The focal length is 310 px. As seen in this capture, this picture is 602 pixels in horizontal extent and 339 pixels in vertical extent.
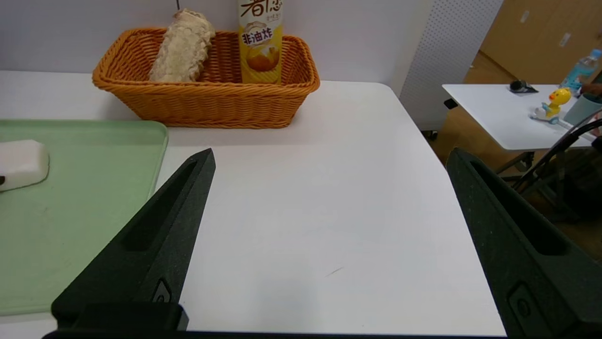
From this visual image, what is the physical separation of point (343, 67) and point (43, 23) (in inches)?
20.12

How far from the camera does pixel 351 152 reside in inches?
18.38

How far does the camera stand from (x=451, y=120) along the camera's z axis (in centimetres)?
206.3

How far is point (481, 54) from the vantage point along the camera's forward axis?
304.3cm

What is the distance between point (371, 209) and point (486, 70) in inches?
120.30

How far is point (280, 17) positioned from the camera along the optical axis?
418 millimetres

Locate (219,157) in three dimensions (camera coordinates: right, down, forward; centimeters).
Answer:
(-11.6, -2.1, 42.4)

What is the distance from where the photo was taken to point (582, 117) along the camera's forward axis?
1.053m

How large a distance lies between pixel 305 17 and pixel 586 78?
4.575 feet

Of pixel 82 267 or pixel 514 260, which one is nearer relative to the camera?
pixel 514 260

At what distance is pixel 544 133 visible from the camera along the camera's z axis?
1042mm

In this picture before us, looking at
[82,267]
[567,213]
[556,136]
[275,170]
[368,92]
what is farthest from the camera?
[567,213]

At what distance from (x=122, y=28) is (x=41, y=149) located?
26.1cm

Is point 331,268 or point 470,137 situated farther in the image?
point 470,137

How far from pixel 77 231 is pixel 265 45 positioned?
0.321m

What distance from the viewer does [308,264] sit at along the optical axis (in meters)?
0.318

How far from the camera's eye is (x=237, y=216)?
354 mm

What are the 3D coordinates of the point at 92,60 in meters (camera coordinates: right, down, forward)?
(-0.373, -0.199, 0.537)

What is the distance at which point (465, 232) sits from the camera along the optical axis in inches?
14.67

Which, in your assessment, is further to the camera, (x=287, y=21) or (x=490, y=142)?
(x=490, y=142)

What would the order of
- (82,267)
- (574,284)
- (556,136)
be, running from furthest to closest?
(556,136), (82,267), (574,284)

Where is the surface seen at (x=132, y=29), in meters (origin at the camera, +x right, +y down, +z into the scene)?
(-0.279, -0.234, 0.494)

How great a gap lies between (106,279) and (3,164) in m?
0.372
